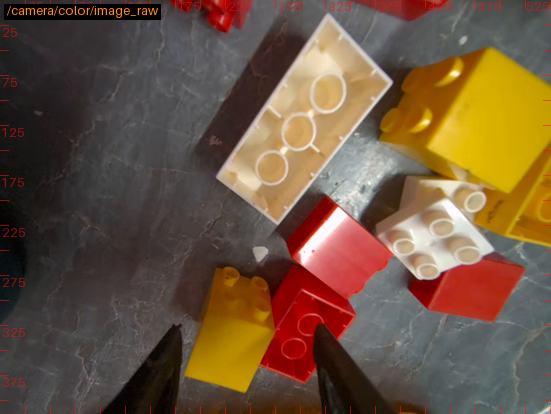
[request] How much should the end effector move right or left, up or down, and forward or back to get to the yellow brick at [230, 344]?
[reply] 0.3 in left, 0.5 in down, 0.3 in forward.
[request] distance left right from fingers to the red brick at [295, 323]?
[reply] 1.0 in right.
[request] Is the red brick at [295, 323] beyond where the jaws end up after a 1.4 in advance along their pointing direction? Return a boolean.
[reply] False
